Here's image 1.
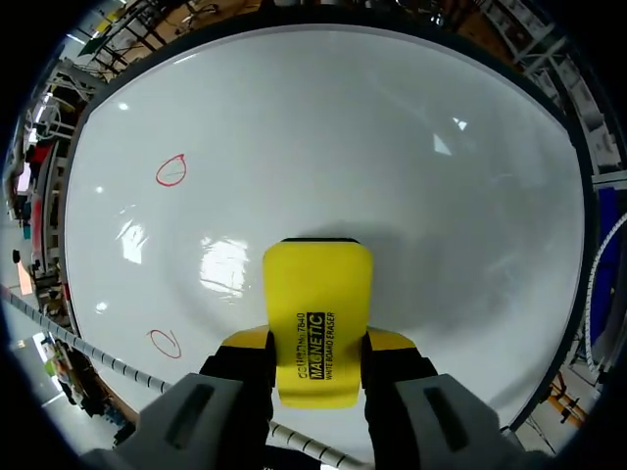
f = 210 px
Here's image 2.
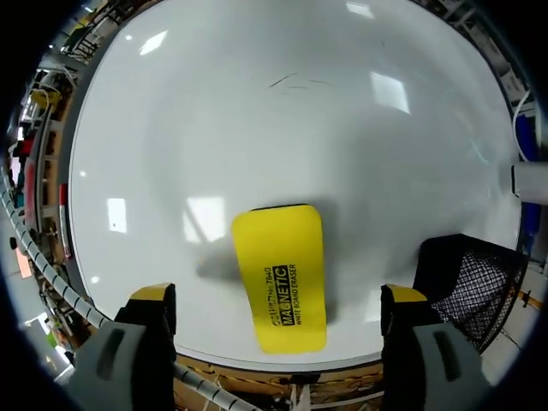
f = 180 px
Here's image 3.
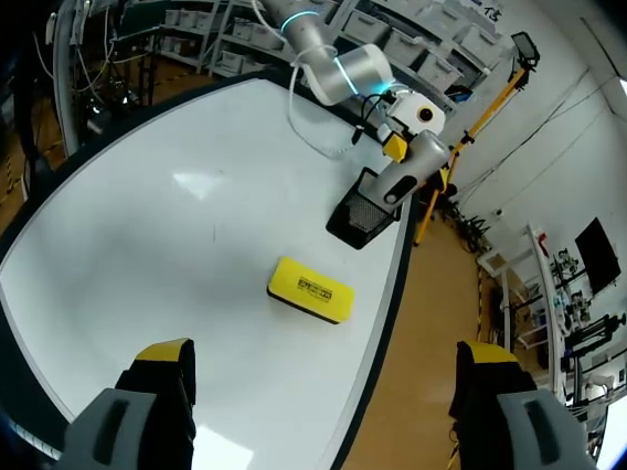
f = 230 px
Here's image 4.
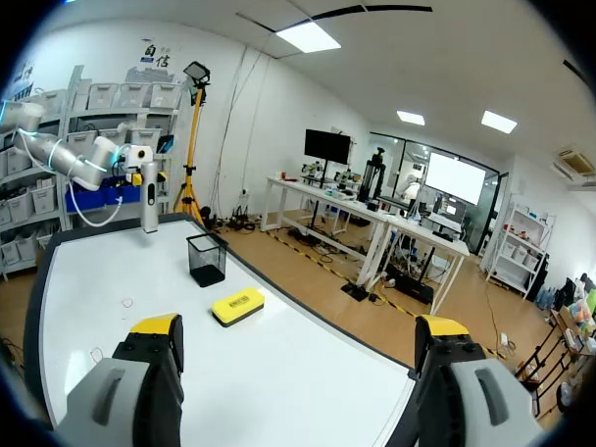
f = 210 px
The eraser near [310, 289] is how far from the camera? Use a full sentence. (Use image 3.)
The eraser near [310, 289] has a depth from the camera of 28.3 cm.
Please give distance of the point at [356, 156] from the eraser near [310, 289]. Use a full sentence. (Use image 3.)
The point at [356, 156] and the eraser near [310, 289] sit about 39.2 cm from each other.
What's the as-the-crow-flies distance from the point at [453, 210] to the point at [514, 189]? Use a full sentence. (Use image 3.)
The point at [514, 189] lies at a distance from the point at [453, 210] of about 82.6 cm.
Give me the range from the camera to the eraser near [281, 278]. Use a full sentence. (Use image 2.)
Looking through the camera, the eraser near [281, 278] is about 9.8 cm away.
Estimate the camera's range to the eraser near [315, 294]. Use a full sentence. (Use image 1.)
From the lens, the eraser near [315, 294] is about 8.4 cm away.
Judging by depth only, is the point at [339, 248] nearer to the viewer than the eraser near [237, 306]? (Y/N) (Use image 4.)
N
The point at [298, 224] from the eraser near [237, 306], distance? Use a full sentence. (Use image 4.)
The eraser near [237, 306] lies at a distance from the point at [298, 224] of about 242.9 cm.
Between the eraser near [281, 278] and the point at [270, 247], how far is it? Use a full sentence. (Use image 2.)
The distance of the point at [270, 247] from the eraser near [281, 278] is about 2.0 cm.
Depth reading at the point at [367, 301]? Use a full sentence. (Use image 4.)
The point at [367, 301] is at a depth of 172.0 cm.
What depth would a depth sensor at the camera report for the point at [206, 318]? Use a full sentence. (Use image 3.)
The camera sees the point at [206, 318] at a depth of 23.9 cm.
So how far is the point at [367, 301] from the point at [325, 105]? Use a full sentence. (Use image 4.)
distance from the point at [367, 301] to the point at [325, 105] is roughly 367.6 cm
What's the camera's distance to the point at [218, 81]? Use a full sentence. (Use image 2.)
The distance from the camera to the point at [218, 81] is 11.5 cm.
